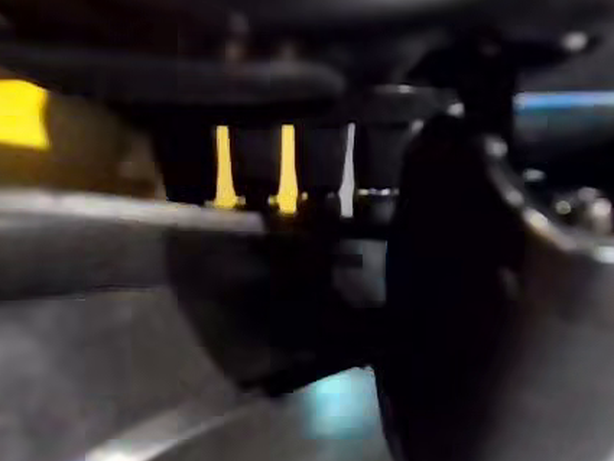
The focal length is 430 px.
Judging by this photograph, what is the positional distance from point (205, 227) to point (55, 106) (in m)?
0.03

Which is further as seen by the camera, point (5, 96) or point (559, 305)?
point (5, 96)

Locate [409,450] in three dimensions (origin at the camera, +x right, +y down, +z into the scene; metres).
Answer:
(0.016, 0.034, 0.071)

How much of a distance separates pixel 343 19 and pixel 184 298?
0.06m

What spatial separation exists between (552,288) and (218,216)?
0.159 feet

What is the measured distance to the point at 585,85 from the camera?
0.188 feet

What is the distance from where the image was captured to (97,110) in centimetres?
8.0

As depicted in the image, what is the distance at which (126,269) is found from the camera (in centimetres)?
7.0

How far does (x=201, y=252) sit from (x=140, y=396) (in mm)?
28

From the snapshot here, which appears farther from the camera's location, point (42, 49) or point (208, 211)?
point (208, 211)

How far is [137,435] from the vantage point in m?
0.07

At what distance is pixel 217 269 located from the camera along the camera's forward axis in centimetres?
7.8

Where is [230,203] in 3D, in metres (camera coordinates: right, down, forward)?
(-0.018, -0.006, 0.102)

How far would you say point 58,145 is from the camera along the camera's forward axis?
0.07m

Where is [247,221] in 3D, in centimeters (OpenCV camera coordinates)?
(-1.0, -0.1, 7.6)

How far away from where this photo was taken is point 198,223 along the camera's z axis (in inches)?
2.77

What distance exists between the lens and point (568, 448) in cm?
5.8

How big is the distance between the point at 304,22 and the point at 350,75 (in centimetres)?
1.2

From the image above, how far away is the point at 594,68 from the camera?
0.182 feet

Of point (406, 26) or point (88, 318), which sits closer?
point (406, 26)
